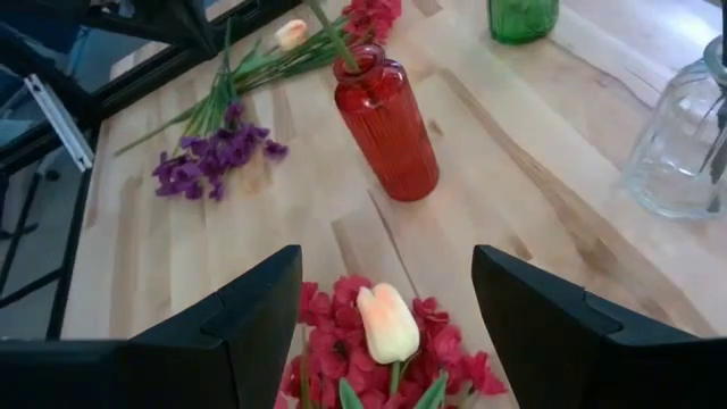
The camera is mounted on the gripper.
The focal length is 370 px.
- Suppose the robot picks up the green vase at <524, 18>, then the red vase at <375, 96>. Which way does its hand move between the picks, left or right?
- Left
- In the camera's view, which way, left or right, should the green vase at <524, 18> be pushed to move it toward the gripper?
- Left
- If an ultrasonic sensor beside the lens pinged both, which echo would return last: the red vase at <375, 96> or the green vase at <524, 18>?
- The green vase
